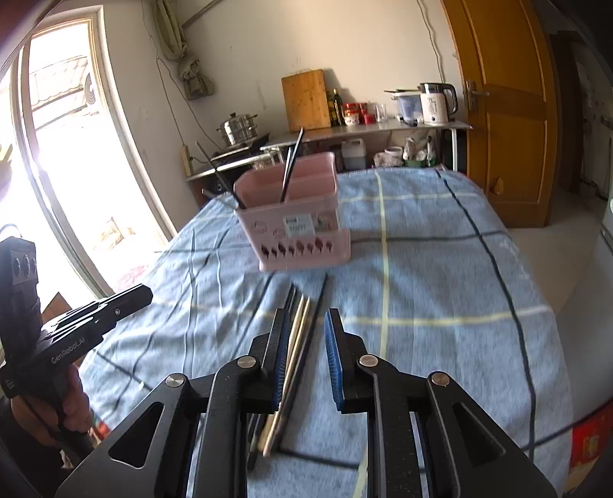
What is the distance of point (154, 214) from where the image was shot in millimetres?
1366

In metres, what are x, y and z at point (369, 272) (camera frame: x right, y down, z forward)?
(0.088, 0.021, 0.312)

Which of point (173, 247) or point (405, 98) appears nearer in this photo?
point (173, 247)

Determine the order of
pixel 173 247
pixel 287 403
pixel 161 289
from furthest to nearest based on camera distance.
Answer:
pixel 173 247
pixel 161 289
pixel 287 403

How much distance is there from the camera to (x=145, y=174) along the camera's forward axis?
1.199 meters

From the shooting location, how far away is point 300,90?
4.396 ft

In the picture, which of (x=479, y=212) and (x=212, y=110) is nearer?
(x=479, y=212)

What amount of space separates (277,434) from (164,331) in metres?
0.247

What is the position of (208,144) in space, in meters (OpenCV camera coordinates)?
(-0.789, -0.920, 1.652)

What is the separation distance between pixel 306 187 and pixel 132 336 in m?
0.392

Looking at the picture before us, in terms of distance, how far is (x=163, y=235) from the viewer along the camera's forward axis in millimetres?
1463

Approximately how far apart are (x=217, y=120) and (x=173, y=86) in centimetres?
50.6

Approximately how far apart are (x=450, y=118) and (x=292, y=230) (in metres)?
1.322

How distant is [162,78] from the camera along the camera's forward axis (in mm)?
1091

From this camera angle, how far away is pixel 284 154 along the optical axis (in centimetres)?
133.7

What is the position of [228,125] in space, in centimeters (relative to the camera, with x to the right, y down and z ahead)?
(-50.7, -87.7, 134.0)

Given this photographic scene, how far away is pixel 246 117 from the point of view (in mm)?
1352

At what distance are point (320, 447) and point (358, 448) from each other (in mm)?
33

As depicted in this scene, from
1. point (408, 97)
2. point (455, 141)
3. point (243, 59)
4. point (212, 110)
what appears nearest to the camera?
point (455, 141)

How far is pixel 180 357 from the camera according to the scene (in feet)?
0.890

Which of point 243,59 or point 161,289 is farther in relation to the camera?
point 243,59

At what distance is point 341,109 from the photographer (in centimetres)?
136.9

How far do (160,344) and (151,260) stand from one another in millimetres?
2329
